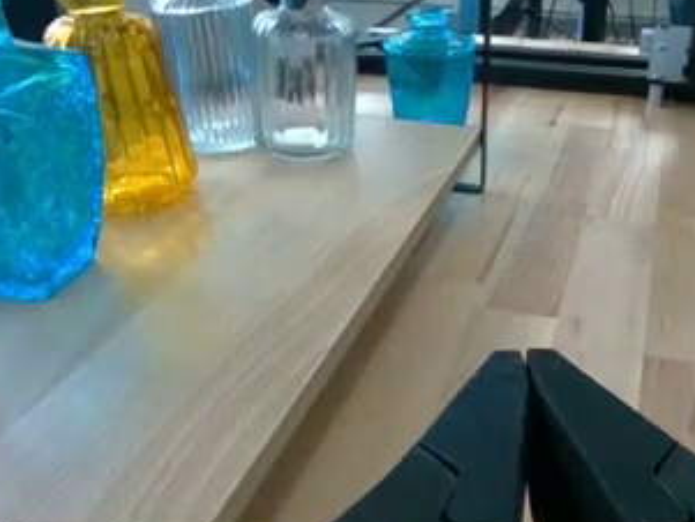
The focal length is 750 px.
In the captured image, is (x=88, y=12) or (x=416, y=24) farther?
(x=416, y=24)

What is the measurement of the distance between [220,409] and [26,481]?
0.061 meters

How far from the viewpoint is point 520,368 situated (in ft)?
0.312

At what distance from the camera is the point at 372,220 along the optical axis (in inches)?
15.16

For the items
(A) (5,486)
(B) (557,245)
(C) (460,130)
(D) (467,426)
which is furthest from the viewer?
(C) (460,130)

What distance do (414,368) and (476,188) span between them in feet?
0.653

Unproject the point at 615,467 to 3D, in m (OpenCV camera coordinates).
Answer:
(0.025, 0.019, 0.066)

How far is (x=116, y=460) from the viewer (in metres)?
0.250

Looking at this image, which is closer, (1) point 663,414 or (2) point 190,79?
(1) point 663,414

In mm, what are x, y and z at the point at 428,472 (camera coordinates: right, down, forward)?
(8, 19, 68)

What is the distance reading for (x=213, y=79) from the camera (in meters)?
0.451

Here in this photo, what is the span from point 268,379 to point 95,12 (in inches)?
8.02

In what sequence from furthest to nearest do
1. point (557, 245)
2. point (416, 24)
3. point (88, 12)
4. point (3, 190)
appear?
point (416, 24) > point (557, 245) > point (88, 12) > point (3, 190)

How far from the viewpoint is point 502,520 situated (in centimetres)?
5.9

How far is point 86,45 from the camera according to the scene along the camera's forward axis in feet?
1.212

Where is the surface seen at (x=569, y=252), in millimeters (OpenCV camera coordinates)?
(131, -5, 428)

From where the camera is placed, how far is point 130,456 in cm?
25.0

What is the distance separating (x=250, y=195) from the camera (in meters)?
0.418

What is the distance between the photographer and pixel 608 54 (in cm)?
72.5

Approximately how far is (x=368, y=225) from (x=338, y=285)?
57 mm

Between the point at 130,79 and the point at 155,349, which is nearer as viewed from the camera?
the point at 155,349

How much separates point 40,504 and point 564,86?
0.593 metres
